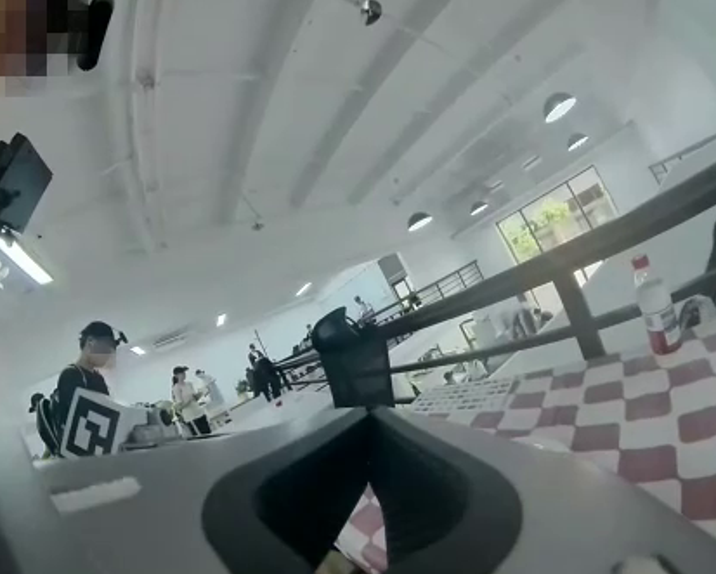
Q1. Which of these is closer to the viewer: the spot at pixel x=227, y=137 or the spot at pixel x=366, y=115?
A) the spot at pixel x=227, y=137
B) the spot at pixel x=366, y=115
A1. A

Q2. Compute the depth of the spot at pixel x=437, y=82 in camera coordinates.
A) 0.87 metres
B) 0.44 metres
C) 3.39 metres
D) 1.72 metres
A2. C

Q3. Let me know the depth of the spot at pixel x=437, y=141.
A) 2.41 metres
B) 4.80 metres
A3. B

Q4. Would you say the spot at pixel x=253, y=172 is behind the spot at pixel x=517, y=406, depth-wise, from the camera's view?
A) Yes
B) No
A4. A

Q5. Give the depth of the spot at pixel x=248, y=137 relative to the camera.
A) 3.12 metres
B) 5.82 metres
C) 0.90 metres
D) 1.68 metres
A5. A

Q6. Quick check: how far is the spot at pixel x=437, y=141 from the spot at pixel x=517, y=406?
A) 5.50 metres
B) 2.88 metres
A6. A

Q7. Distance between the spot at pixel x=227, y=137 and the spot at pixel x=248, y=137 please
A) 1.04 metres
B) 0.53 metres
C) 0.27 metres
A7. C

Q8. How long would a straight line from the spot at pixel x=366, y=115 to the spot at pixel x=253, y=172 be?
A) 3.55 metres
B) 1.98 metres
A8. B

